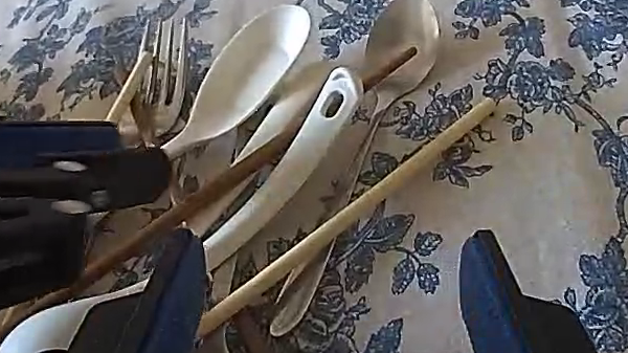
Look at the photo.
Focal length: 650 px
If a tool sweeps the metal spoon at 408,22 rightward in the camera image, does the metal spoon at 408,22 get closer to the large white spoon at 263,50?
No
To crop the large white spoon at 263,50 out of this picture while leaving the metal spoon at 408,22 in, which edge, right or left, should the crop come from?
Left
